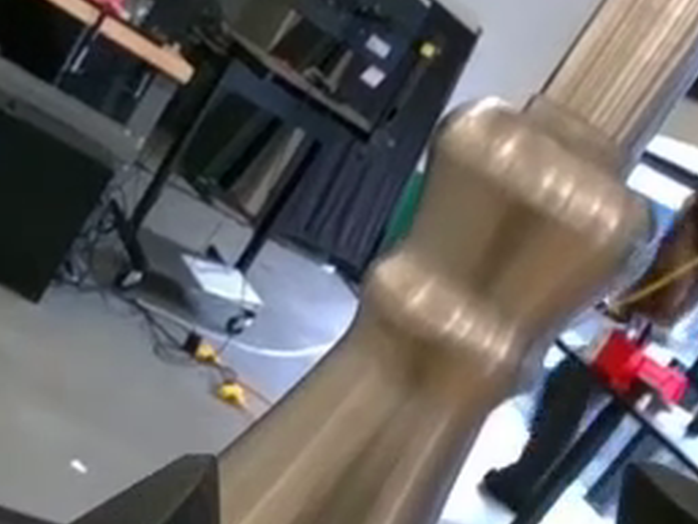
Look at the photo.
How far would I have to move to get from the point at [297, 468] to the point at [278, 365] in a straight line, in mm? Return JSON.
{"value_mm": 3226}

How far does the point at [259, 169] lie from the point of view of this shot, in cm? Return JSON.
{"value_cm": 359.3}

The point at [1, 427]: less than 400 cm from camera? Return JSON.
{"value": true}

